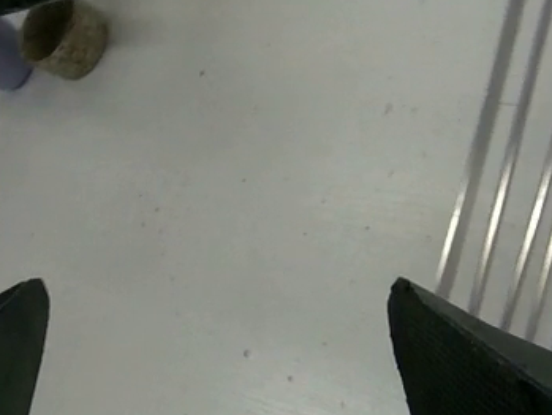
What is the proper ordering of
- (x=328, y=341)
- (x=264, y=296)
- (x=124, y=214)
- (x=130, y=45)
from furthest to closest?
(x=130, y=45) > (x=124, y=214) > (x=264, y=296) > (x=328, y=341)

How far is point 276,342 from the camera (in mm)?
356

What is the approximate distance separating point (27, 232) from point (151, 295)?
153 mm

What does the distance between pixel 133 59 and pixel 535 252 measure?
0.322 meters

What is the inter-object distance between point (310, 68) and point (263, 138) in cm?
5.2

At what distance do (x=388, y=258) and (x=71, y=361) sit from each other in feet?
0.802

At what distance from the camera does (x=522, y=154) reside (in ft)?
1.020

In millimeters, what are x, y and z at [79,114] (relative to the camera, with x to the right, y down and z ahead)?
(-161, -76, 496)

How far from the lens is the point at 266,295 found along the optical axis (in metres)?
0.366

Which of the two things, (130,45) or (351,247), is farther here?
(130,45)

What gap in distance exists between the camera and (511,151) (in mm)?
314

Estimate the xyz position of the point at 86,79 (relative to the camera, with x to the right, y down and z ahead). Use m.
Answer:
(-0.158, -0.106, 0.504)

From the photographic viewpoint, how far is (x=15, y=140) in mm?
538

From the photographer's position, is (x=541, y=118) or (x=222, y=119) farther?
(x=222, y=119)

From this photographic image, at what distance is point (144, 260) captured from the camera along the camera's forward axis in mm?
421

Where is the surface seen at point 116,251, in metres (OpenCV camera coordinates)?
(-0.115, 0.031, 0.439)

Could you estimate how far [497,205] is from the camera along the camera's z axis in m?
0.311

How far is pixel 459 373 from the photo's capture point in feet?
0.354

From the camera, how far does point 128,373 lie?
406 millimetres

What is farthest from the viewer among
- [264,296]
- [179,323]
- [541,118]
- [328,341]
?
[179,323]

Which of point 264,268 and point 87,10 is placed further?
point 87,10

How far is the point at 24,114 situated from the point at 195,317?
27.6cm

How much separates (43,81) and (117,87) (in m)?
0.101
